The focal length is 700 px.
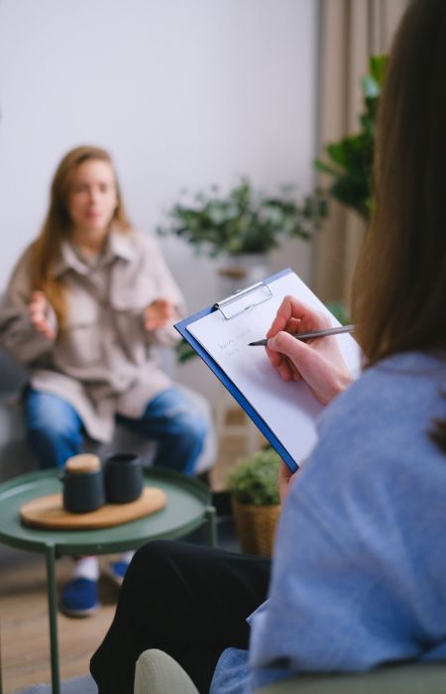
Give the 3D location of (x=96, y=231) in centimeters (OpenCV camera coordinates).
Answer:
(-42, -39, 235)

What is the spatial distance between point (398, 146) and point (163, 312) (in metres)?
1.81

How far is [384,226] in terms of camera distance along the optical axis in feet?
1.74

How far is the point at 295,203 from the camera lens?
322 cm

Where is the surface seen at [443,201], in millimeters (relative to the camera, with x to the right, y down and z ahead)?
(155, -102, 495)

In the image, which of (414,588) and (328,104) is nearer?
(414,588)

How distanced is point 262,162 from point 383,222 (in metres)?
3.02

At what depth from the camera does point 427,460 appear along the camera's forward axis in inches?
18.3

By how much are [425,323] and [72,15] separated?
2755 mm

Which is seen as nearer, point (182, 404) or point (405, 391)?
point (405, 391)

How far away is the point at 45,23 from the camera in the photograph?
274 cm

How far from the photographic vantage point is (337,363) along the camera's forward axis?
2.94 ft

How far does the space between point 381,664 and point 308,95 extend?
3324 millimetres

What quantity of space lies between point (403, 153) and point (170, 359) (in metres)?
2.11

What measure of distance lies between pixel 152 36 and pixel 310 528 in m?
2.95

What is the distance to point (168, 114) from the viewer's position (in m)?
3.13

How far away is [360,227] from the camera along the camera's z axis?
3346mm

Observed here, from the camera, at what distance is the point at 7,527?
4.69ft

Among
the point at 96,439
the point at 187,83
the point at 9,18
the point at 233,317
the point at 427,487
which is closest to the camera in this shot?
the point at 427,487

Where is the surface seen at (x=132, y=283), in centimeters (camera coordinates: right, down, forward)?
(-31, -22, 239)

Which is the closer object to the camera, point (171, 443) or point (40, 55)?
point (171, 443)

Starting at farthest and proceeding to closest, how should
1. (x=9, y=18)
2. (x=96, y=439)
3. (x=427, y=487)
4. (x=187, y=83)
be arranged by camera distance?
(x=187, y=83) → (x=9, y=18) → (x=96, y=439) → (x=427, y=487)

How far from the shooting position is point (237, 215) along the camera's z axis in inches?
112
